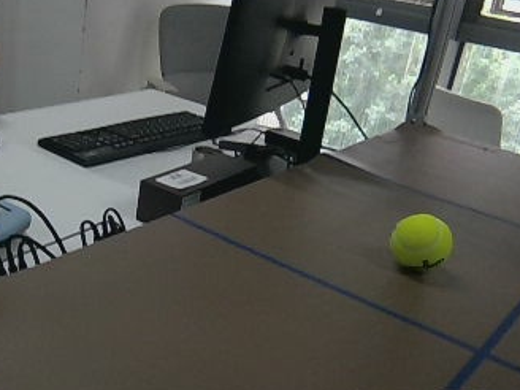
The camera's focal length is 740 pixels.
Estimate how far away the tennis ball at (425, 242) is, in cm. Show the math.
Actual size ~ 7.2 cm
Edges: (390, 242), (452, 242)
Size in pixels = 452 - 390 = 62 px
Depth = focal length * actual size / size in pixels = 740 * 7.2 / 62 = 85.9 cm
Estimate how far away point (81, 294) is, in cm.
77.5
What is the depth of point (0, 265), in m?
0.959
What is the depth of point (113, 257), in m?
0.864
